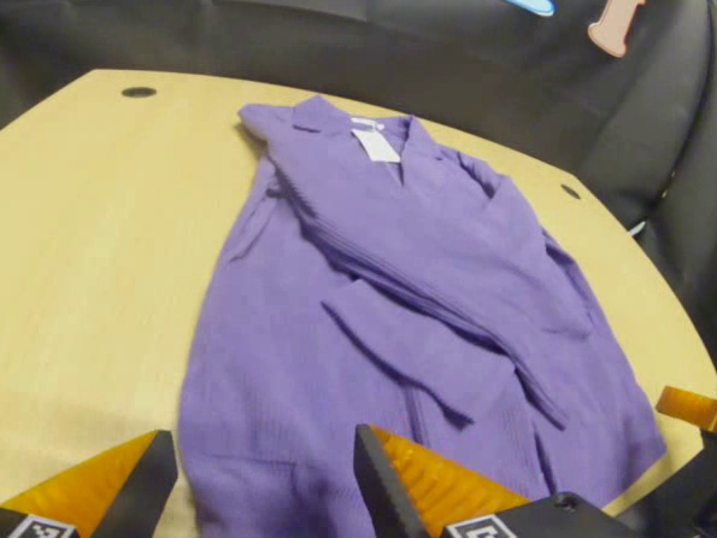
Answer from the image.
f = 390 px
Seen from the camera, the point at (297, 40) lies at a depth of 667 mm.
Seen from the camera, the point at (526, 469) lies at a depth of 226 mm.
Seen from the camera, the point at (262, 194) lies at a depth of 351 mm.
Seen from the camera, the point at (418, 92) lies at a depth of 774 mm.
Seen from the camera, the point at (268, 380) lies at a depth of 219 mm.
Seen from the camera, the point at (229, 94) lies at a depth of 596 mm.
